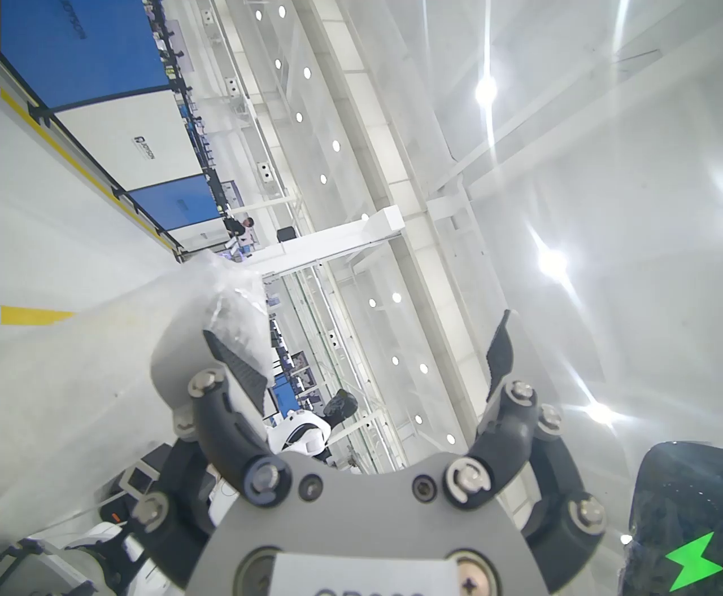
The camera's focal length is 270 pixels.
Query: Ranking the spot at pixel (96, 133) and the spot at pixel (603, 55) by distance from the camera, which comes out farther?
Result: The spot at pixel (603, 55)
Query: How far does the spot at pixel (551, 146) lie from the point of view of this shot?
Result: 3.71 m
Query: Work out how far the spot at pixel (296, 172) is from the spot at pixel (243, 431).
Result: 7.23 m
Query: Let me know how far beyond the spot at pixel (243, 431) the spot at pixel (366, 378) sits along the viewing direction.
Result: 7.42 m
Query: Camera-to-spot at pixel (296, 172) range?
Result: 6.40 m
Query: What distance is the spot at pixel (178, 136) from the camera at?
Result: 2.45 m
